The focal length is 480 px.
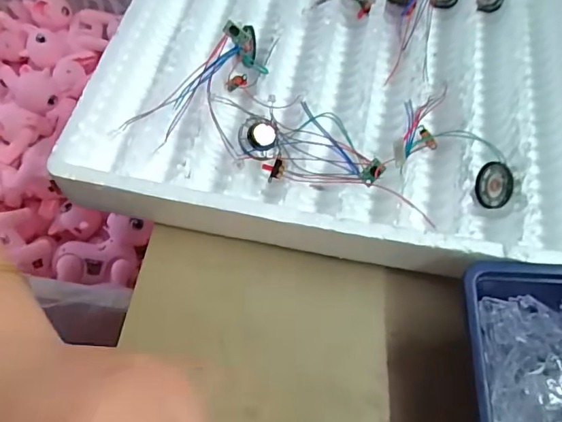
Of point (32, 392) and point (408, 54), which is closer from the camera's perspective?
point (32, 392)

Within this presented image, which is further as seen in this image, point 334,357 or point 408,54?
point 408,54

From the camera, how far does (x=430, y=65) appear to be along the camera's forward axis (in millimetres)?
347

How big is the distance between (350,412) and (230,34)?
22.3 centimetres

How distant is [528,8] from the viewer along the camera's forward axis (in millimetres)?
366

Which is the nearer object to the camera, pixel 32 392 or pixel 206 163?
pixel 32 392

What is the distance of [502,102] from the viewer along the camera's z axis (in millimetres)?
319

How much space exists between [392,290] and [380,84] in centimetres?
14.6

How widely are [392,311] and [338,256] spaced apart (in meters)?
0.04

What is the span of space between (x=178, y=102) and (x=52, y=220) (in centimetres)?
54.1

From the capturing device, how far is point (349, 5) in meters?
0.39

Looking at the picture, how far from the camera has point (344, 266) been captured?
287 millimetres

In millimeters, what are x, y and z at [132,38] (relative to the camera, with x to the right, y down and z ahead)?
(-104, -121, 336)

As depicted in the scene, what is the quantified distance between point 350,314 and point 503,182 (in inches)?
4.63

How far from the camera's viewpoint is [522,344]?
0.24 metres

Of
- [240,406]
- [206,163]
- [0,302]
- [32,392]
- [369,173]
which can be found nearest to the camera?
[32,392]

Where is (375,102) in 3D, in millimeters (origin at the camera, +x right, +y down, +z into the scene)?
(65, -74, 327)

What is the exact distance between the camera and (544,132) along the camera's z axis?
31.4 cm

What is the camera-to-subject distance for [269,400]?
0.25 m

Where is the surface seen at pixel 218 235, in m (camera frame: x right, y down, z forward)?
(-0.039, 0.015, 0.295)

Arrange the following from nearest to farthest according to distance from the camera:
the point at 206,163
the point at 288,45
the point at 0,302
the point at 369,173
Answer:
the point at 0,302
the point at 369,173
the point at 206,163
the point at 288,45

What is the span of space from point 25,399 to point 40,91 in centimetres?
74.6

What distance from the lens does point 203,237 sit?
295 mm
